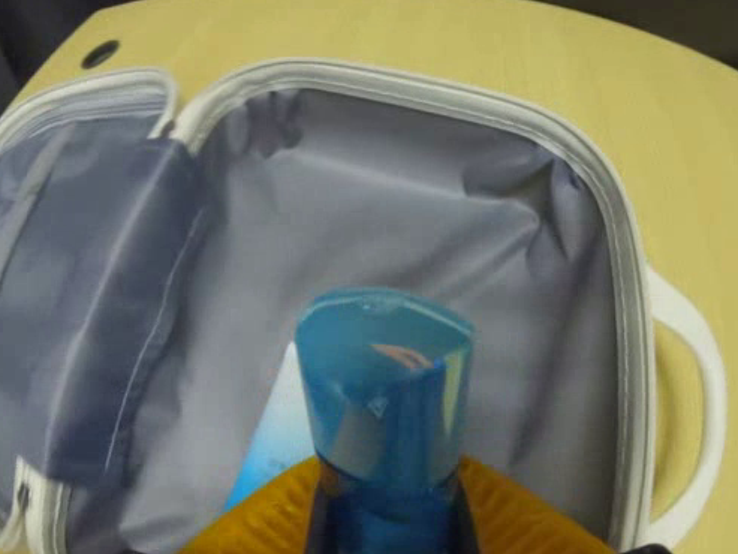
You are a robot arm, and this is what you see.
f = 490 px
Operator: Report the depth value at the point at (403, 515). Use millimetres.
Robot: around 104 millimetres
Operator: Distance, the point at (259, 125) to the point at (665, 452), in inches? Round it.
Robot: around 12 inches
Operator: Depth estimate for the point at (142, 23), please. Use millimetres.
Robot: around 442 millimetres
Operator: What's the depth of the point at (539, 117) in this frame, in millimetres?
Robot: around 223 millimetres
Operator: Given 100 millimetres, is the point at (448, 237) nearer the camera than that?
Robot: no
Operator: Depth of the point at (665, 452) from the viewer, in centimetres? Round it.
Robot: around 22 centimetres
